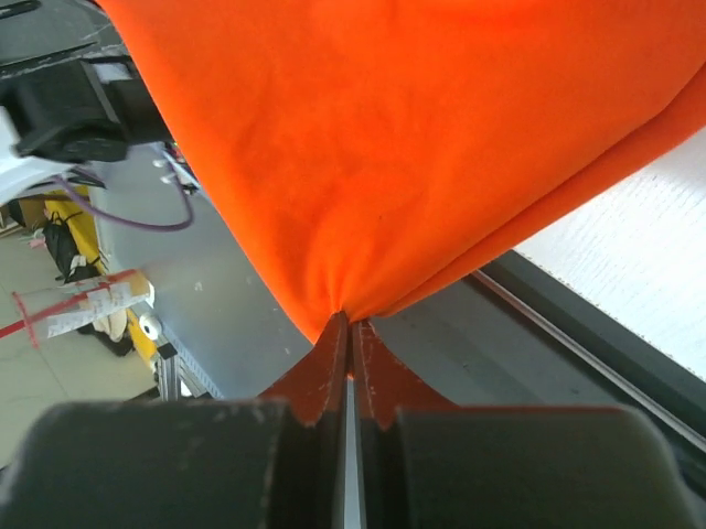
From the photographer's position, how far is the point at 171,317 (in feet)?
2.33

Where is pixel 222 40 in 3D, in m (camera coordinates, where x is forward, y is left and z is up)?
(0.184, 0.060, 0.101)

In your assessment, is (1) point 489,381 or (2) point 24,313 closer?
(1) point 489,381

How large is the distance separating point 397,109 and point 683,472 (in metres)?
0.24

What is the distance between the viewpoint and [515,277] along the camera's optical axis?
26.4 centimetres

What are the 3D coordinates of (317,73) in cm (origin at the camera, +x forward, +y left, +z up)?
(17.8, 1.8, 8.3)

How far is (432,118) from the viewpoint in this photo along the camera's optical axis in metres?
0.17

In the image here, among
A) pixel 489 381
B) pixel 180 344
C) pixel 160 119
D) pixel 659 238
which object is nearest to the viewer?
pixel 659 238

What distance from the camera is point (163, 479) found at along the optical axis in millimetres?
30

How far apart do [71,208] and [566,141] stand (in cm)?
300.8

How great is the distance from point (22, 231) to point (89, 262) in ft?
2.81

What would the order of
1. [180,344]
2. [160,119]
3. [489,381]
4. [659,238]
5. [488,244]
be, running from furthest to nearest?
[180,344] > [160,119] > [489,381] > [659,238] > [488,244]

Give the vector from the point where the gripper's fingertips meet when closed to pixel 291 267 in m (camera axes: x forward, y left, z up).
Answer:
(0.003, 0.023, 0.020)

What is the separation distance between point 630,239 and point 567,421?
0.22 metres

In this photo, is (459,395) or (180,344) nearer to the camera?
(459,395)

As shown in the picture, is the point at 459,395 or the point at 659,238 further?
the point at 459,395

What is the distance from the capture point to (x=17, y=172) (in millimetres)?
362

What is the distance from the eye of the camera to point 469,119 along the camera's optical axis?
6.45 inches

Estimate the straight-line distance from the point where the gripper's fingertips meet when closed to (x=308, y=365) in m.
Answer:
0.06

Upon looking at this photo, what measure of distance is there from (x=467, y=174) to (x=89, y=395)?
2.74 metres

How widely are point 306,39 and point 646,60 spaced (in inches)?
5.24

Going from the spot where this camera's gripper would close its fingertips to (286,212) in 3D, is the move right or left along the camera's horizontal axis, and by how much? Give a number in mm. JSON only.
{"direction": "left", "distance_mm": 26}

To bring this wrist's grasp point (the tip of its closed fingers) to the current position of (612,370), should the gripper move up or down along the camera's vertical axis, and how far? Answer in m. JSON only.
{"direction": "down", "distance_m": 0.037}

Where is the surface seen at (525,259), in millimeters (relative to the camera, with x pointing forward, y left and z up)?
(256, -98, 8)

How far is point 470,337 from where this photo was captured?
0.977ft

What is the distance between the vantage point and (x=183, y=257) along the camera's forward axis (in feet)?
1.96

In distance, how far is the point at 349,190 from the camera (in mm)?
158
